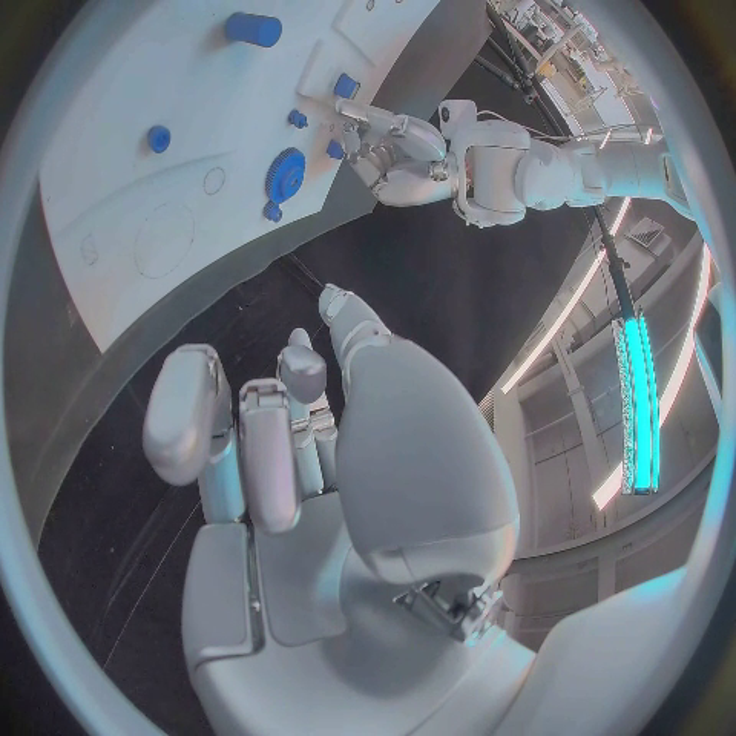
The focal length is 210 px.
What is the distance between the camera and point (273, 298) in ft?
2.609

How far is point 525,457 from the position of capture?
187.3 cm

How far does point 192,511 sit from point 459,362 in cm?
130.7

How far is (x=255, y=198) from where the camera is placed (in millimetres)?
195

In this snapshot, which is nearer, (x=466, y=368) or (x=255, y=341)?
(x=255, y=341)

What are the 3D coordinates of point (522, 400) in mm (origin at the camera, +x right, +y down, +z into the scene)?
(2136, 368, 2217)

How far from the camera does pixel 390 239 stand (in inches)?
35.17

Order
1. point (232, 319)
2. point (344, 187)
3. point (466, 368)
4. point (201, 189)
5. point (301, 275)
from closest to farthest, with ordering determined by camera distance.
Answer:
point (201, 189) → point (344, 187) → point (232, 319) → point (301, 275) → point (466, 368)

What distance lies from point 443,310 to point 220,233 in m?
1.003

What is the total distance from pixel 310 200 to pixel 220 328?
0.565 m

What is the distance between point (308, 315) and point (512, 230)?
3.364 ft

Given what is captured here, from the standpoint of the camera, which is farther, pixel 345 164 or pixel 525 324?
pixel 525 324

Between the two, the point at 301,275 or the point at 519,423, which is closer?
the point at 301,275

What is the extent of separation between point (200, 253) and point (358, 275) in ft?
2.828

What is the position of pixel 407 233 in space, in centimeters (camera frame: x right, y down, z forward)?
(21.7, -49.2, 87.0)

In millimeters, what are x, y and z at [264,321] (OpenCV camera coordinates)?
(-380, -143, 760)

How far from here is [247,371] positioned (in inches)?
27.01

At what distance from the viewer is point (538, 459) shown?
78.14 inches

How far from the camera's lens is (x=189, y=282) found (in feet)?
0.588

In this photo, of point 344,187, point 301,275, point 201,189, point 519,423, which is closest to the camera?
point 201,189

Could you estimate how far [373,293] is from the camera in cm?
100.6

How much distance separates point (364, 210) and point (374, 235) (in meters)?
0.297

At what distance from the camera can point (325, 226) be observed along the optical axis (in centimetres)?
44.3
